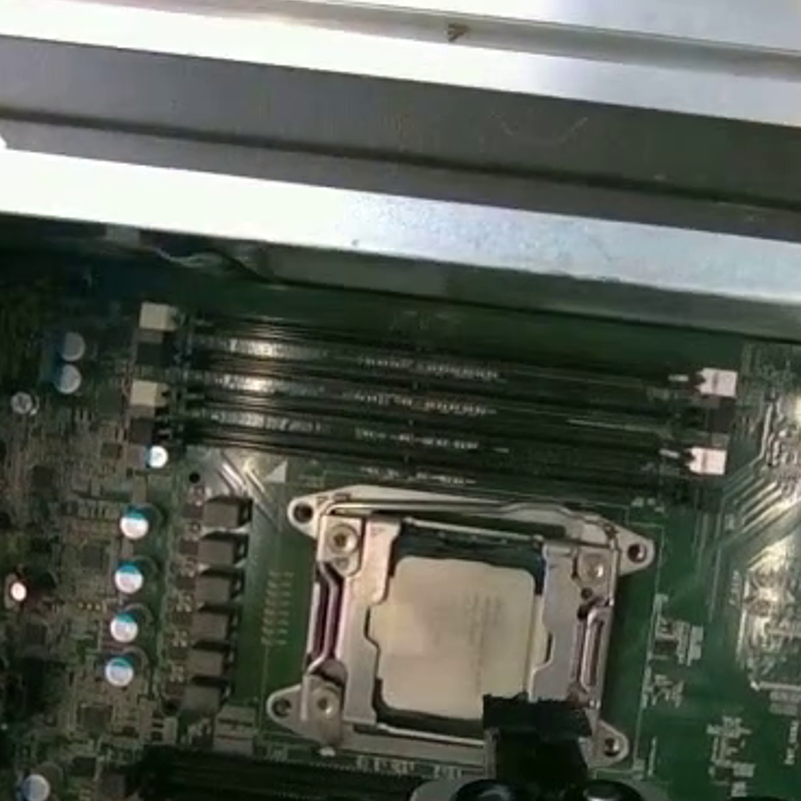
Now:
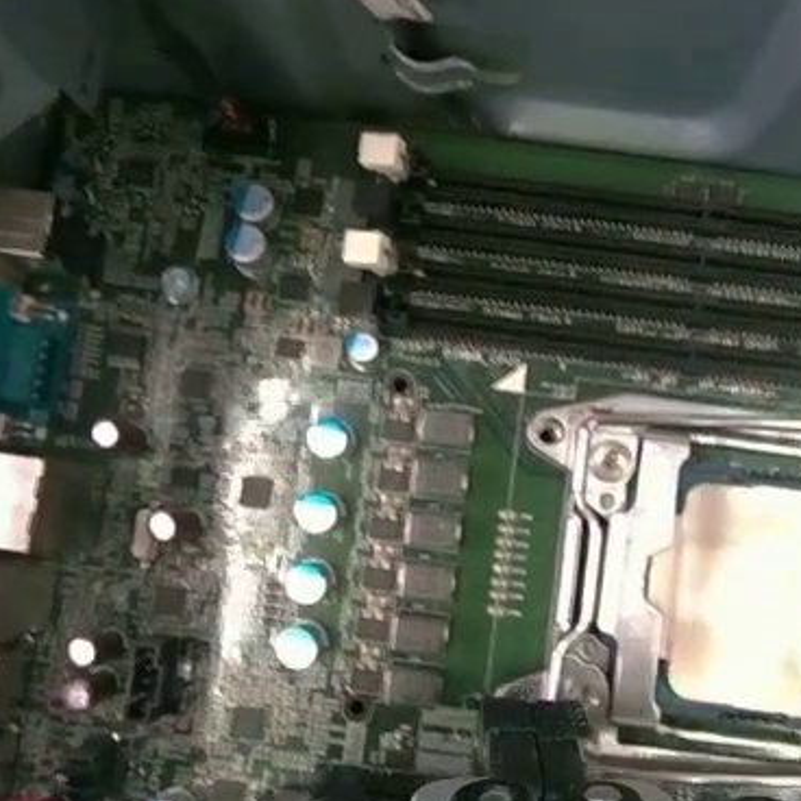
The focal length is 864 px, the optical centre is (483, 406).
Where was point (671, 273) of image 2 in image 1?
[395, 392]
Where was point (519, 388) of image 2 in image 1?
[281, 479]
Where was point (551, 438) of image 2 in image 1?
[304, 518]
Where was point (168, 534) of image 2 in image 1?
[22, 596]
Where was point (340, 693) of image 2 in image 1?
[158, 697]
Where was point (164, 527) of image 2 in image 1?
[19, 592]
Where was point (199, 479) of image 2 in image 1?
[51, 548]
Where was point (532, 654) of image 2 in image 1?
[294, 671]
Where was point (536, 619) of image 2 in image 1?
[297, 647]
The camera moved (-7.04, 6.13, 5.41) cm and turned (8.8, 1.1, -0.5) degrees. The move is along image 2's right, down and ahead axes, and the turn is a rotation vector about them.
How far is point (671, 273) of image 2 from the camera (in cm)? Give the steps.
Match in image 1: (395, 392)
Lens distortion: small
With the camera's turn undone = (395, 392) rotated by (-8.8, -1.1, 0.5) degrees = (377, 525)
Shift in x = 377 - 671 = -294 px
Pixels from centre = 377 - 483 = -106 px
Depth = (focal length * move right - pixels from centre * move ahead) / shift = (864 * (-7.04) - (-106) * 5.41) / (-294) = (-6082.56 - (-573.46)) / (-294) = -5509.1 / (-294) = 18.7 cm
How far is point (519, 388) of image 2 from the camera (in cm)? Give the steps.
Match in image 1: (281, 479)
Lens distortion: small
With the camera's turn undone = (281, 479) rotated by (-8.8, -1.1, 0.5) degrees = (257, 614)
Shift in x = 257 - 519 = -262 px
Pixels from centre = 257 - 483 = -226 px
Depth = (focal length * move right - pixels from centre * move ahead) / shift = (864 * (-7.04) - (-226) * 5.41) / (-262) = (-6082.56 - (-1222.66)) / (-262) = -4859.9 / (-262) = 18.5 cm
